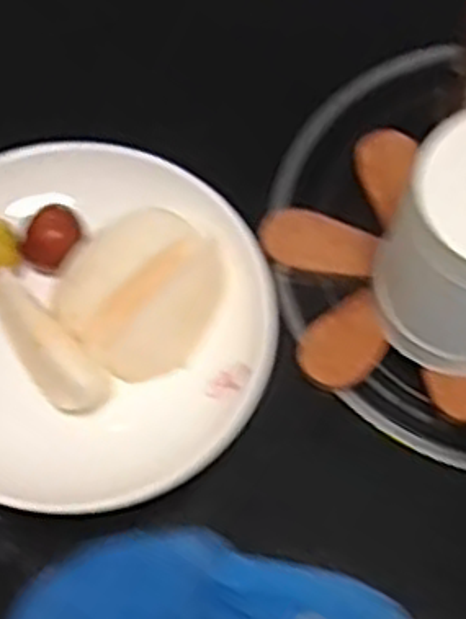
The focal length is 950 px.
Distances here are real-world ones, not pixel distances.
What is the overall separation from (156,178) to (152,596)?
236 millimetres

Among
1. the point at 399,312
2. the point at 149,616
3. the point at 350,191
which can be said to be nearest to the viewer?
the point at 149,616

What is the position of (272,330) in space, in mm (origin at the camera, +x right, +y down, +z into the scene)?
(20, 12, 498)

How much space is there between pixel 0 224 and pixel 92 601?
8.28 inches

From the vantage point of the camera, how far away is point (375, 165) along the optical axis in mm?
571

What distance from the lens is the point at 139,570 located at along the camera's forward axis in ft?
1.410

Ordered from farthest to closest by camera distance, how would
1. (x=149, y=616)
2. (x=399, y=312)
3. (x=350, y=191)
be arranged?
(x=350, y=191)
(x=399, y=312)
(x=149, y=616)

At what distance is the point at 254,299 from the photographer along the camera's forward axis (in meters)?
0.507

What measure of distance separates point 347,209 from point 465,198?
0.136 m

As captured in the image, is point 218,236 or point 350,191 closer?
point 218,236

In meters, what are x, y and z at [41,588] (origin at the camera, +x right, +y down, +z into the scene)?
(-0.089, 0.130, 0.426)

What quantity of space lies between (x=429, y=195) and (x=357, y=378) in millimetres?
115

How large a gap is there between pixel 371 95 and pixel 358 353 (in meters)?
0.172

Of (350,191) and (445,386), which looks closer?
(445,386)

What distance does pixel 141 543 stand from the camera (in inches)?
17.27

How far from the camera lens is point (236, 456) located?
52.5 centimetres

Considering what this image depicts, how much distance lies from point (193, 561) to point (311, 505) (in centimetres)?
11.8

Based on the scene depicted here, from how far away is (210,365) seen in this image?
513 millimetres

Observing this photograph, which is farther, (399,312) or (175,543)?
(399,312)

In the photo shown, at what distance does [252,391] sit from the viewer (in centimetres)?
48.6

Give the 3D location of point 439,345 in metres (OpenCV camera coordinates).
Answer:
(0.107, 0.020, 0.512)

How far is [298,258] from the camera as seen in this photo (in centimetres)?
55.4

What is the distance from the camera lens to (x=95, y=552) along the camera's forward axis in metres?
0.435
